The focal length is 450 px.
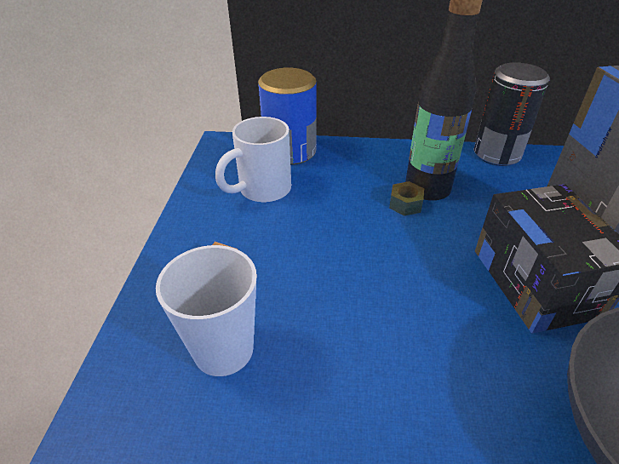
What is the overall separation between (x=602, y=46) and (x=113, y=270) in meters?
1.582

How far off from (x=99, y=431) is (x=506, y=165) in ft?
1.850

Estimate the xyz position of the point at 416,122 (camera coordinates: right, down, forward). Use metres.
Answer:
(0.124, -0.127, 0.517)

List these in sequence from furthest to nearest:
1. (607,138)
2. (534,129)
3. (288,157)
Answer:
(534,129), (288,157), (607,138)

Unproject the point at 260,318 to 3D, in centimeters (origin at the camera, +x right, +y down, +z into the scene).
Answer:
(-4.7, 8.2, 42.7)

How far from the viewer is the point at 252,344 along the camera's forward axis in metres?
0.388

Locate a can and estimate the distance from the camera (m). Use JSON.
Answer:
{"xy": [292, 107], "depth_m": 0.562}

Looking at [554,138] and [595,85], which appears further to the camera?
[554,138]

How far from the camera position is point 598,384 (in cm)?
35.6

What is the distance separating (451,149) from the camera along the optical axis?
20.17 inches

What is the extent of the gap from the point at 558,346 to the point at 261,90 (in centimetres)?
43.2

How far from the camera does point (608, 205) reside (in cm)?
40.4

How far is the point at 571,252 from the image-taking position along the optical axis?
0.376 metres

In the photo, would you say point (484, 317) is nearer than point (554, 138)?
Yes

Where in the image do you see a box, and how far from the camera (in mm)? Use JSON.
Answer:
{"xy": [555, 257], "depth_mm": 372}

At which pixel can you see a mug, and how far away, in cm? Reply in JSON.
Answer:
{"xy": [259, 159], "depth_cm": 52.0}

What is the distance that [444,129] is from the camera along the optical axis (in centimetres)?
49.4

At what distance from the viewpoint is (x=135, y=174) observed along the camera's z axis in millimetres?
2106

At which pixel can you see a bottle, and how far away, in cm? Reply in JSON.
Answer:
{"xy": [446, 100], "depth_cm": 47.3}

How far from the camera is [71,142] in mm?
2326

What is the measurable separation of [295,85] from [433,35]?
1.340ft
